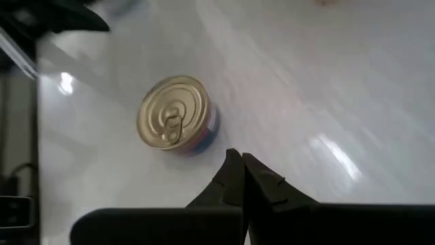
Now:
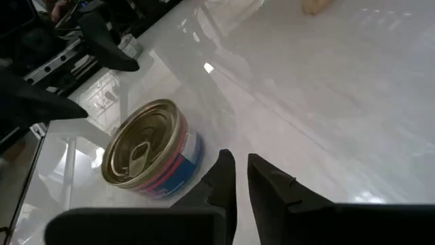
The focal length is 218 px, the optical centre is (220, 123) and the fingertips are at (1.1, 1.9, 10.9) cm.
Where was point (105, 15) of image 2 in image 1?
out of view
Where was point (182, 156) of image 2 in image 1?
[208, 129]
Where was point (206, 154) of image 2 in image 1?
[221, 125]
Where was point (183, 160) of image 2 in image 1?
[208, 131]
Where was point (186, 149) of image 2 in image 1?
[210, 123]
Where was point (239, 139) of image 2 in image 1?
[249, 116]
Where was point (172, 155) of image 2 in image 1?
[202, 129]
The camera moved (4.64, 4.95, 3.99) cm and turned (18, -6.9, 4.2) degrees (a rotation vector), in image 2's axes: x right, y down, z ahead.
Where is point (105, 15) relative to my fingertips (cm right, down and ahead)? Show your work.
In image 1: out of view, so can't triangulate
Depth by eye ≈ 26.3 cm
Right of the camera ≈ -14.1 cm
Down from the camera ≈ -13.2 cm
From the fingertips = (right, down, depth) - fingertips = (-14.1, -13.2, 26.3) - (1.1, 1.9, 10.9) = (-15.2, -15.1, 15.4) cm
Between the fingers? no
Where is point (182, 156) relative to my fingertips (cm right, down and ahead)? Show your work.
In image 1: (208, 129)
Lens distortion: small
Corrected for the turn = (208, 129) rotated by (-18, 6.9, -4.2) degrees = (238, 201)
Disparity in x = 238 - 182 = 56 px
Pixels from centre = 238 - 220 = 18 px
Depth = (focal length * move right - pixels from centre * move ahead) / disparity = (218 * 4.64 - 18 * 3.99) / 56 = (1011.52 - 71.82) / 56 = 939.7 / 56 = 16.8 cm
Right of the camera = (x - centre x) * depth / focal length = (182 - 220) * 16.8 / 218 = -2.9 cm
Down from the camera = (y - centre y) * depth / focal length = (156 - 123) * 16.8 / 218 = 2.5 cm
From the fingertips = (right, down, depth) - fingertips = (-2.9, 2.5, 16.8) - (1.1, 1.9, 10.9) = (-4.0, 0.6, 5.9) cm
Between the fingers? no
